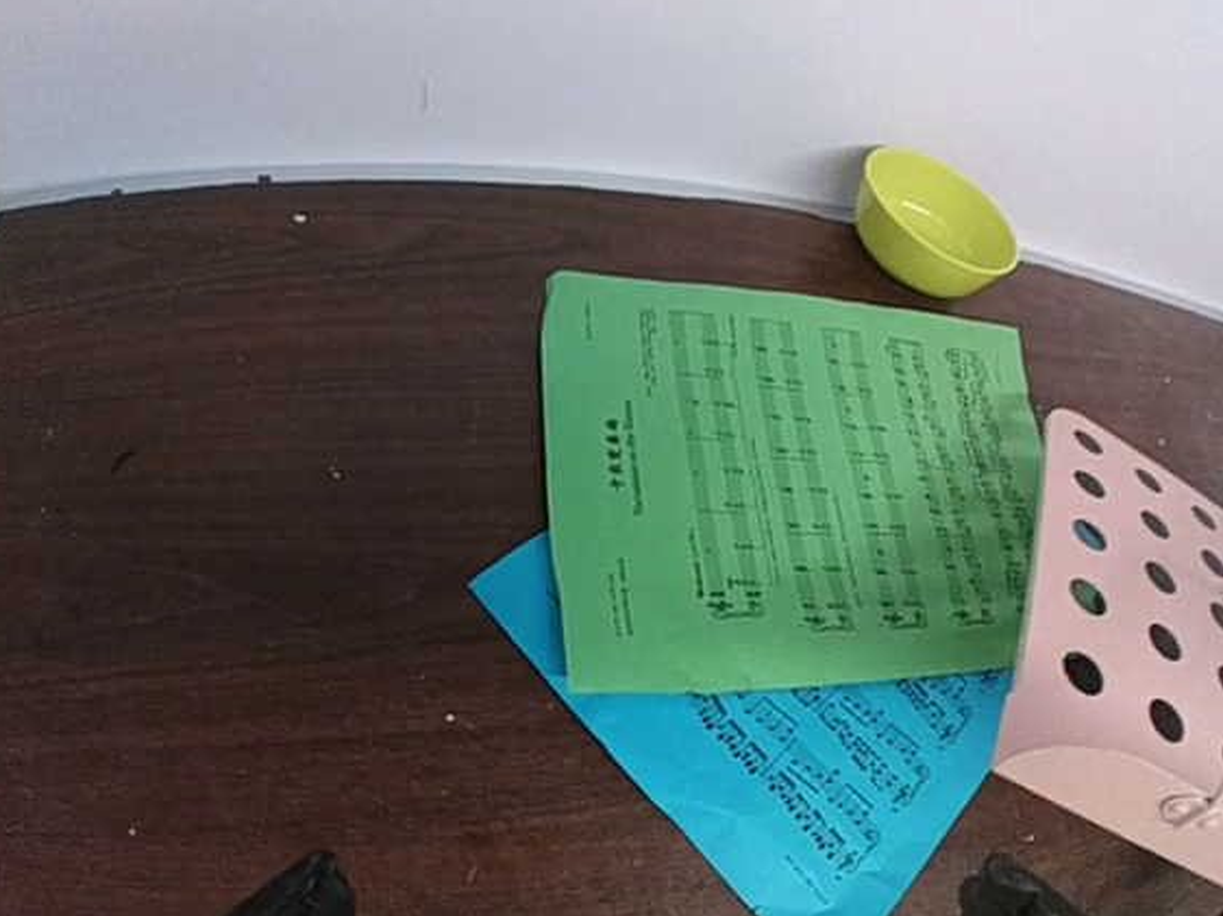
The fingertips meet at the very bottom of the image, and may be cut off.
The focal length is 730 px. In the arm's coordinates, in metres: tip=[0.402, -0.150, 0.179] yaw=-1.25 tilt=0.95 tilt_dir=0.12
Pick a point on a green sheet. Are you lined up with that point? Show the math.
Green sheet: at (786, 473)
Where the gripper would land if lowered straight down: (533, 892)
Error right in the image ≈ 0.105 m
Error up in the image ≈ 0.187 m
Image right, in the arm's axes = (cos(yaw), sin(yaw)) = (cos(-1.25), sin(-1.25)) = (0.315, -0.949)
Image up, in the arm's axes = (-sin(yaw), cos(yaw)) = (0.949, 0.315)
Move = error right · image right + error up · image up = 0.105 · (0.315, -0.949) + 0.187 · (0.949, 0.315) = (0.211, -0.041) m
Goal = tip + move = (0.402, -0.150) + (0.211, -0.041) = (0.613, -0.191) m
Distance to move = √(0.211² + (-0.041)²) = 0.215 m
Lined up (within 0.02 m)? 0.215 ≥ 0.02, so no
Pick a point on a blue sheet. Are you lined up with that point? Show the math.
Blue sheet: at (786, 797)
Where the gripper would land if lowered straight down: (533, 892)
Error right in the image ≈ 0.096 m
Error up in the image ≈ 0.038 m
Image right, in the arm's axes = (cos(yaw), sin(yaw)) = (cos(-1.25), sin(-1.25)) = (0.315, -0.949)
Image up, in the arm's axes = (-sin(yaw), cos(yaw)) = (0.949, 0.315)
Move = error right · image right + error up · image up = 0.096 · (0.315, -0.949) + 0.038 · (0.949, 0.315) = (0.066, -0.079) m
Goal = tip + move = (0.402, -0.150) + (0.066, -0.079) = (0.468, -0.229) m
Distance to move = √(0.066² + (-0.079)²) = 0.103 m
Lined up (within 0.02 m)? 0.103 ≥ 0.02, so no
